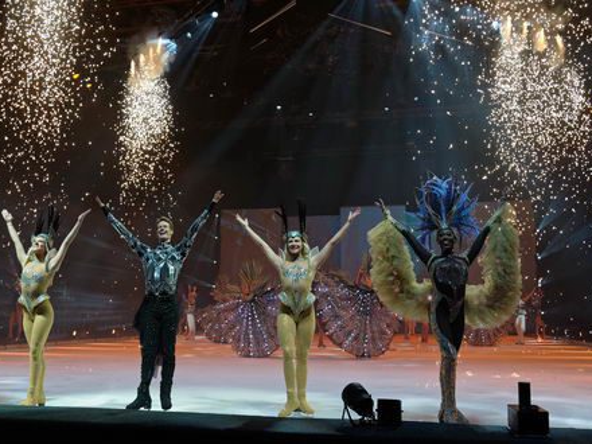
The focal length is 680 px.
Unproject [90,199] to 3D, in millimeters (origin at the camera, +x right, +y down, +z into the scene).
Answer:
(-5286, -572, 17453)

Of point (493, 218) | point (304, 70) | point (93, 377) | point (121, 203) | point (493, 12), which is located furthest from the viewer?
point (121, 203)

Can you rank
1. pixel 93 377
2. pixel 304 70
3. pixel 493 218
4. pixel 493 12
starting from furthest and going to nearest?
1. pixel 304 70
2. pixel 493 12
3. pixel 93 377
4. pixel 493 218

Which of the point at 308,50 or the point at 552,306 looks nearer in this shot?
the point at 308,50

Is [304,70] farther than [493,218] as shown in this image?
Yes

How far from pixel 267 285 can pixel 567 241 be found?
28.7 ft

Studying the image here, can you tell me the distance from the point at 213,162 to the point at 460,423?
14713mm

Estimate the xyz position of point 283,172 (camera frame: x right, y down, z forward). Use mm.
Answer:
(-347, -1334, 18392)

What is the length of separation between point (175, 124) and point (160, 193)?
2784 millimetres

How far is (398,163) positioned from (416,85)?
10.3 ft

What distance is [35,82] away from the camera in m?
13.8

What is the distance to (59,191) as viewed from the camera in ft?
54.9

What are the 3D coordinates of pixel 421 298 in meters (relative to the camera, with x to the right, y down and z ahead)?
(1.06, 0.64, 5.70)

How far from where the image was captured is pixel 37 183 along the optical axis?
1661 cm

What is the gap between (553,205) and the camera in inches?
710

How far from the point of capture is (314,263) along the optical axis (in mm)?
5808

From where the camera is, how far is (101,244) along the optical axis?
19501 mm

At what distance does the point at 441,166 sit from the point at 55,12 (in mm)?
10000

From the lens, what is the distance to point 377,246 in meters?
5.88

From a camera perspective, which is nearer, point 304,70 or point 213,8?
point 213,8

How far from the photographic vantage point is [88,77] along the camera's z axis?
1473 centimetres

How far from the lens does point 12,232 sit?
20.9ft

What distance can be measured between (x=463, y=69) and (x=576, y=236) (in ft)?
19.6
